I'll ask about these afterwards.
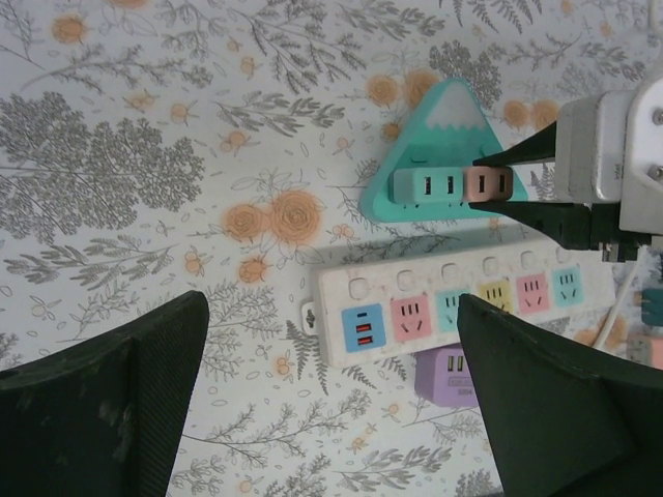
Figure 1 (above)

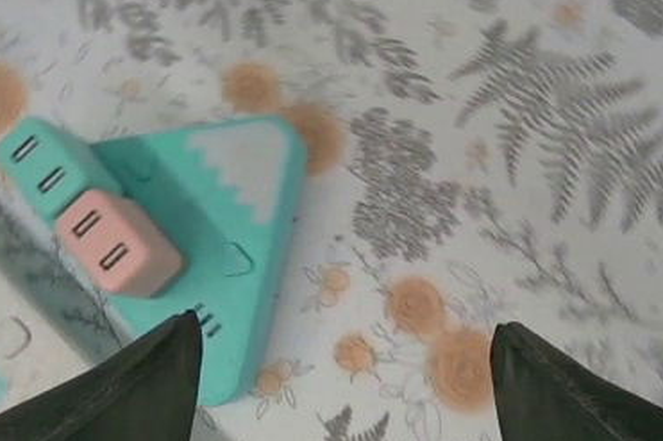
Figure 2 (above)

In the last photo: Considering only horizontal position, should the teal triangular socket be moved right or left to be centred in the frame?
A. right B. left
A
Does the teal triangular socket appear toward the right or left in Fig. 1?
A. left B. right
B
